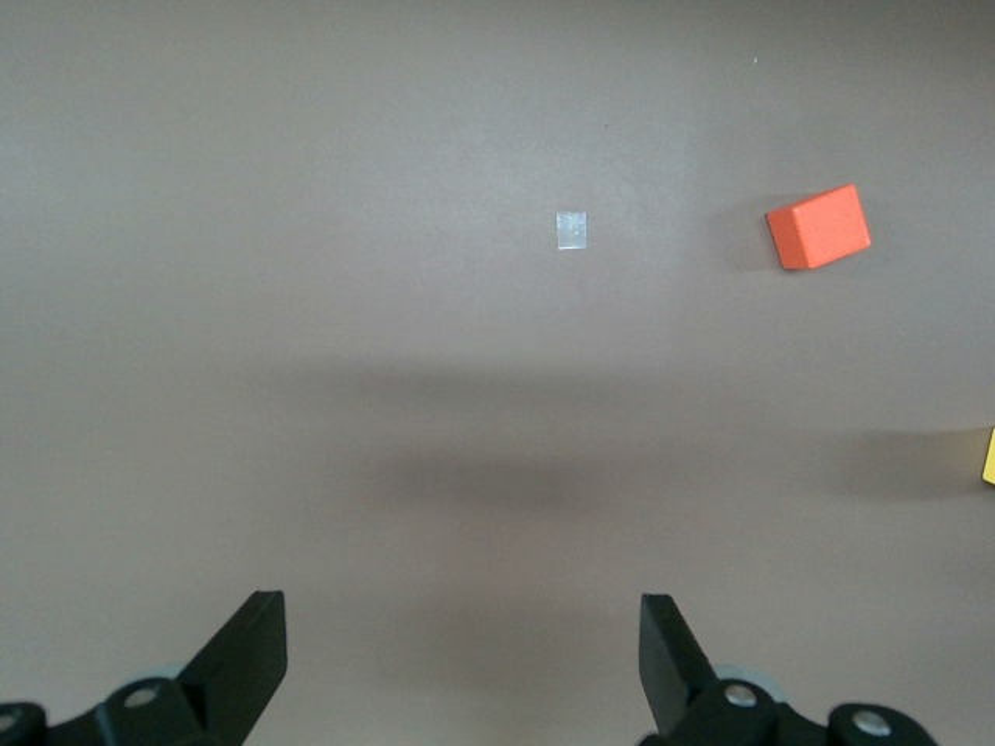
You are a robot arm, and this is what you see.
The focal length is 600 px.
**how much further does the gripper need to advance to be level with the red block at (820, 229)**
Estimated 30.3 cm.

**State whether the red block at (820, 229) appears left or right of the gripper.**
For the red block at (820, 229), it's right.

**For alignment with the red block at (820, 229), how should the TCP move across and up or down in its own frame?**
It's 25.0 cm to the right and 15.0 cm up in the gripper's frame.

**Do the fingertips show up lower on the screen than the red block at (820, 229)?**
Yes.

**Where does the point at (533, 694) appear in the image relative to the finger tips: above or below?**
The point at (533, 694) appears below the finger tips in the image.

